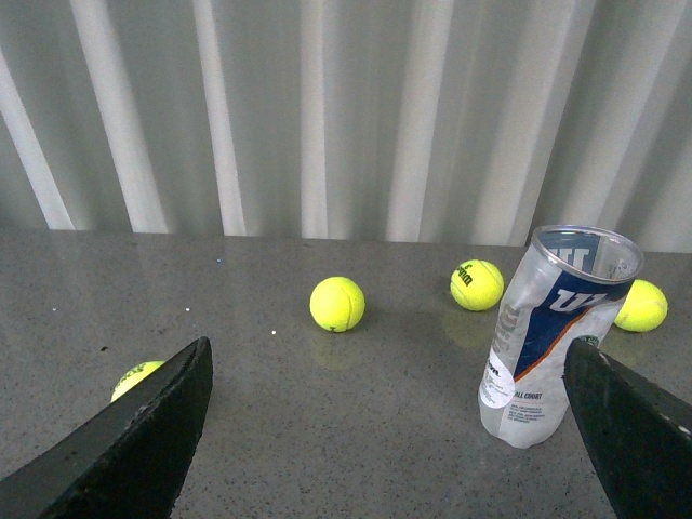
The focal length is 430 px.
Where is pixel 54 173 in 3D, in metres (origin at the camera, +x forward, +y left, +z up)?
(0.704, 0.479, 0.152)

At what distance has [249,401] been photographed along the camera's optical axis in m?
0.440

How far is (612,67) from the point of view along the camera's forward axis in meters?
0.607

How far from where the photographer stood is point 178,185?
2.410 feet

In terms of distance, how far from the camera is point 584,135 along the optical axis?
665mm

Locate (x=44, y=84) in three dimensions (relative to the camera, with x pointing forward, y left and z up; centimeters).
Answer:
(64.6, 45.5, 27.4)

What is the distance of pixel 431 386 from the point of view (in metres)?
0.467

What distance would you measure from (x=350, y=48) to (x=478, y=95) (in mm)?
202

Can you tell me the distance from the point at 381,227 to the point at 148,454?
0.694 meters

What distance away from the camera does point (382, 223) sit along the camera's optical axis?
2.455 ft

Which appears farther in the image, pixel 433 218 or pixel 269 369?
pixel 433 218

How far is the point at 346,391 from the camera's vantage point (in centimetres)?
45.5

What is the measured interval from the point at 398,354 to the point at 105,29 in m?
0.577

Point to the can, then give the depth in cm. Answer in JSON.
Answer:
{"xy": [551, 336], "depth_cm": 33.9}

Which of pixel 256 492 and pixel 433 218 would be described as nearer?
pixel 256 492

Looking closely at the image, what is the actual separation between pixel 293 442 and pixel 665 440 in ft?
1.212

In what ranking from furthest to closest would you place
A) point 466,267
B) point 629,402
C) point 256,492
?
point 466,267 → point 256,492 → point 629,402

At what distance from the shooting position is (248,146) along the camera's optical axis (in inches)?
26.12
